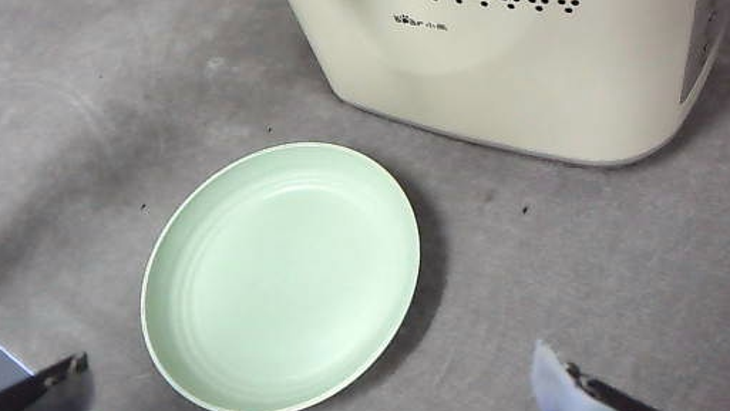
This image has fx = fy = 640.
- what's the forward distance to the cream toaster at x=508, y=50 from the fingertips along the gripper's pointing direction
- 9.1 in
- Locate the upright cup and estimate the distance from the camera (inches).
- I don't see the upright cup anywhere in the frame.
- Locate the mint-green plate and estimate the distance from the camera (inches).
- x=282, y=278, 17.4 in
